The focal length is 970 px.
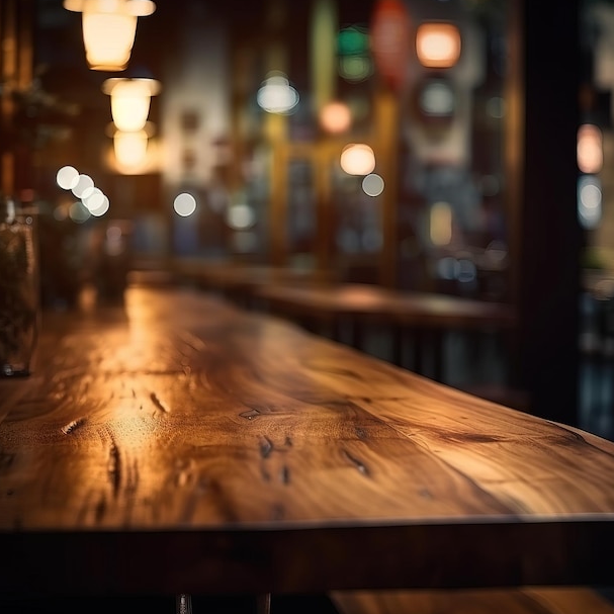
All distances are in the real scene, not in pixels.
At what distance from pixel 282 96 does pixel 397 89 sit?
2.28 metres

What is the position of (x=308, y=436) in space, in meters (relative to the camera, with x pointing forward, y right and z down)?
(1.17, 0.00, 0.16)

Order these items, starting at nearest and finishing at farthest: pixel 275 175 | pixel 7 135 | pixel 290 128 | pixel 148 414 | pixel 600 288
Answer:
pixel 148 414, pixel 7 135, pixel 600 288, pixel 275 175, pixel 290 128

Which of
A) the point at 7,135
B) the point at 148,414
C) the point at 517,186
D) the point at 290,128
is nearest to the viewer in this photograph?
the point at 148,414

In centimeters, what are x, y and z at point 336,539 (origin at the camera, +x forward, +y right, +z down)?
(77, 2, 19)

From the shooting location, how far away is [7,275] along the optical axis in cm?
175

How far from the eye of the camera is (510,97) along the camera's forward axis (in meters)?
4.42

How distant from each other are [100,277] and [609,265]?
8.71 meters

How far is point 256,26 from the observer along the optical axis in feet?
35.4

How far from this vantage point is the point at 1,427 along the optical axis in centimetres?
125

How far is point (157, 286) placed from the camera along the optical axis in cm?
727

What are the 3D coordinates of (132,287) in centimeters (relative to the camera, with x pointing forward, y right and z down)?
(638, -115, -13)

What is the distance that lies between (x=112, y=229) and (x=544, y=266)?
1967 millimetres

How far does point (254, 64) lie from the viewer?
13.5 meters

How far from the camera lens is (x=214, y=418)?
4.27 ft

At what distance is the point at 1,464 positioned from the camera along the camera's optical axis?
1.01 m

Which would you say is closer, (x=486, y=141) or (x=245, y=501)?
(x=245, y=501)

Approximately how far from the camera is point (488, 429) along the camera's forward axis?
1205 mm

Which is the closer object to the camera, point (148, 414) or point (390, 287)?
point (148, 414)

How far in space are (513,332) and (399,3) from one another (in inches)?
157

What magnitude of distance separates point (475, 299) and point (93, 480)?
25.5 feet

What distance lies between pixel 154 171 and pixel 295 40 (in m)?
4.09

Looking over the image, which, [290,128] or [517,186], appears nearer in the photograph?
[517,186]
